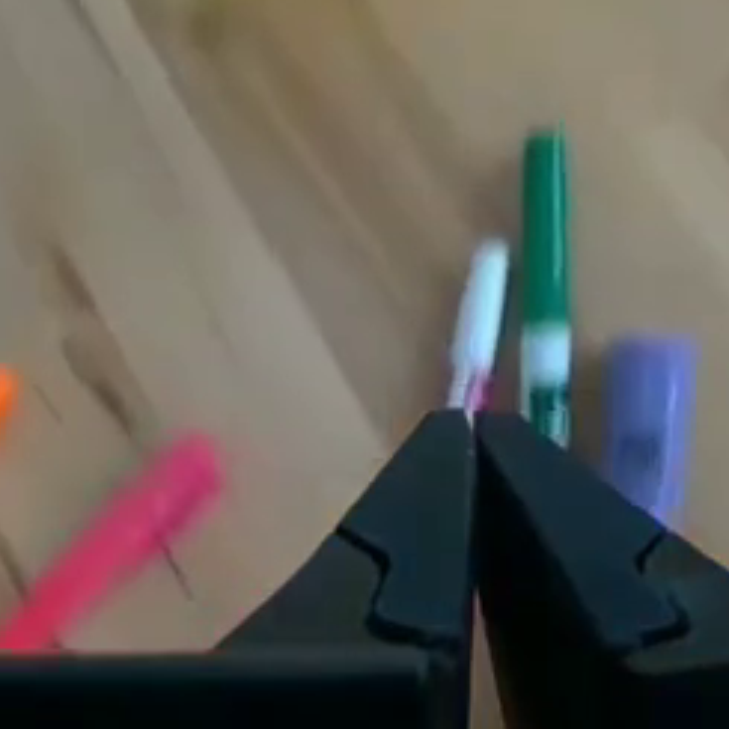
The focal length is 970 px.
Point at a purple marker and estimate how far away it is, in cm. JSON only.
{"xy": [644, 415], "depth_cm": 20.8}
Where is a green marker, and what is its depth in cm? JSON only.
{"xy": [546, 281], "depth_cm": 21.8}
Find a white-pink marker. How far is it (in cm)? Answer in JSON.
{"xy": [480, 319], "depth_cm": 21.9}
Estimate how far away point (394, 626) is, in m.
0.061
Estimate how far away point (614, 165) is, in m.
0.230
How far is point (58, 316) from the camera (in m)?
0.239
